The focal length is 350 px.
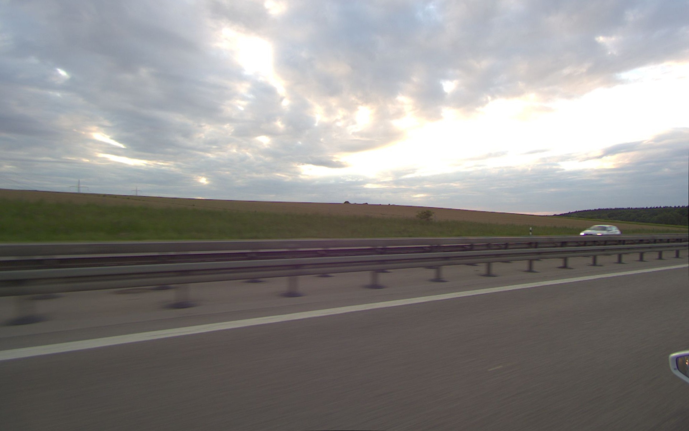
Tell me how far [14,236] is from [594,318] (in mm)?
23616

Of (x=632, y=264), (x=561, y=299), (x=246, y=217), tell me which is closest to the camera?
(x=561, y=299)

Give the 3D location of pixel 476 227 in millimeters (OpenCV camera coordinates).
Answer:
(14258, 947, 39011)

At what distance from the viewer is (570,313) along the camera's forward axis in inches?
226

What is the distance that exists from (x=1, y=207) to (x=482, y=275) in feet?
95.3

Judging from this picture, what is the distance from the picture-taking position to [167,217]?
26.5 m

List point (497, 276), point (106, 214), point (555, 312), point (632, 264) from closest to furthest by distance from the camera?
point (555, 312)
point (497, 276)
point (632, 264)
point (106, 214)

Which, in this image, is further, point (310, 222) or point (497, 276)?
point (310, 222)

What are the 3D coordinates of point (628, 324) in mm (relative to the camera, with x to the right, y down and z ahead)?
(4191, 1518, 5264)

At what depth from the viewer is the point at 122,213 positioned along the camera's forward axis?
83.3 ft

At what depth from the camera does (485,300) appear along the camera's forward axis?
6.65 metres

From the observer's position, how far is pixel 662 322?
5353 millimetres

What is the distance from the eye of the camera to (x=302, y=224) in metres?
30.0

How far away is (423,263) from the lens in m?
8.28

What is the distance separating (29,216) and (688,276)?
104 feet

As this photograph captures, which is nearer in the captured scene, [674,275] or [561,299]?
[561,299]

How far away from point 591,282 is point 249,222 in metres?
23.7

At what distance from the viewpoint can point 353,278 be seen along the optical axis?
366 inches

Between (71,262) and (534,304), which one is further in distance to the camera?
(71,262)

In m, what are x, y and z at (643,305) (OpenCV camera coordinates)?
(5.39, 1.52, 6.43)

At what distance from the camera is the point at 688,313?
232 inches

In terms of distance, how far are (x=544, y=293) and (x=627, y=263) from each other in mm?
9276

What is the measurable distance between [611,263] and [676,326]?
1009 cm
